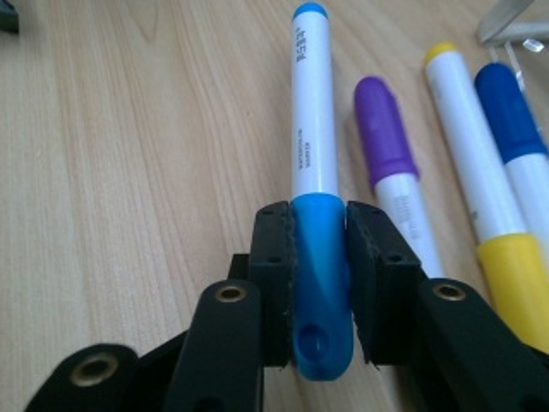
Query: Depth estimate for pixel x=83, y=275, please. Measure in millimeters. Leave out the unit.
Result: 122
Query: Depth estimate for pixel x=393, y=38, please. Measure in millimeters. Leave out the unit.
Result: 173
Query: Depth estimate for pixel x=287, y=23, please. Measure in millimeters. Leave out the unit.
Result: 177
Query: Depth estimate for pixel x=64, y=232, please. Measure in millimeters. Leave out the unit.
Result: 129
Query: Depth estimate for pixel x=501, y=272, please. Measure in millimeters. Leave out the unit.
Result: 111
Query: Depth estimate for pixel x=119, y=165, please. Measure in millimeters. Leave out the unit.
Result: 141
